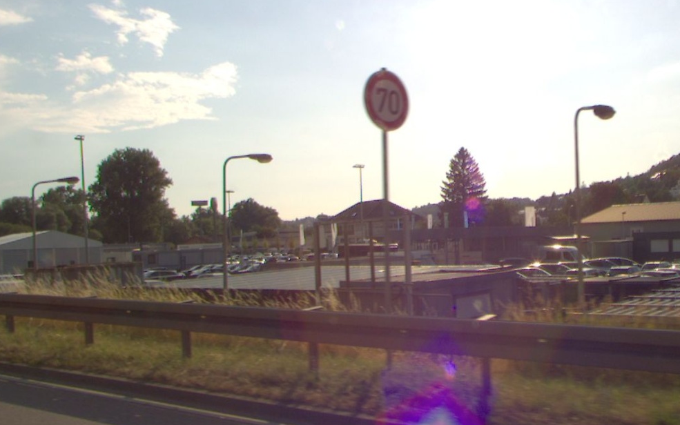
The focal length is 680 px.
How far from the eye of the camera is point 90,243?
83.1m

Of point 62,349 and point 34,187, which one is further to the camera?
point 34,187

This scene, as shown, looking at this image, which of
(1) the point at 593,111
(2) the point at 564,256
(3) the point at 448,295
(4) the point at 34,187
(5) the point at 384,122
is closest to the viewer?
(5) the point at 384,122

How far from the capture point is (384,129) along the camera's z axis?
711 cm

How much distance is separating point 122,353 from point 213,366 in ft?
5.28

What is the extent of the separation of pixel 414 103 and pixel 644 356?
12.3 ft

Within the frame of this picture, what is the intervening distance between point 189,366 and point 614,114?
898cm

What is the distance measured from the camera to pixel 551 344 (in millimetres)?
5070

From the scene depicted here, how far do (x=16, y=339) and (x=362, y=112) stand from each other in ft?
20.5

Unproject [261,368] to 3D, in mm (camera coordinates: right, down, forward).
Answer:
(-786, 1559, 7250)

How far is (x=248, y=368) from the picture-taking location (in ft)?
23.7

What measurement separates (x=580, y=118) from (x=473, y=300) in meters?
5.44

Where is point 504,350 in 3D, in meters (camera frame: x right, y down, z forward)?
(1.32, 1.07, 5.27)

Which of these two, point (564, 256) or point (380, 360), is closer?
point (380, 360)

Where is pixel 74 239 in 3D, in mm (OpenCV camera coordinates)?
(-29016, 2971, 82044)

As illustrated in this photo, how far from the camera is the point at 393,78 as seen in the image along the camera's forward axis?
723 cm

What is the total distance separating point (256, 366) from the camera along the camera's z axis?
745cm

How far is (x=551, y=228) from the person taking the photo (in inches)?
2369

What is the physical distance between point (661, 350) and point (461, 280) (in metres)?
10.7

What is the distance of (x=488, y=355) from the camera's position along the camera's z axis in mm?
5365

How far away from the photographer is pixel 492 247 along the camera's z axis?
58.5m

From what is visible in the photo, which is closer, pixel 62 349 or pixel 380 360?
pixel 380 360

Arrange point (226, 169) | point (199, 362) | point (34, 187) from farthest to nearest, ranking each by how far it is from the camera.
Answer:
1. point (34, 187)
2. point (226, 169)
3. point (199, 362)
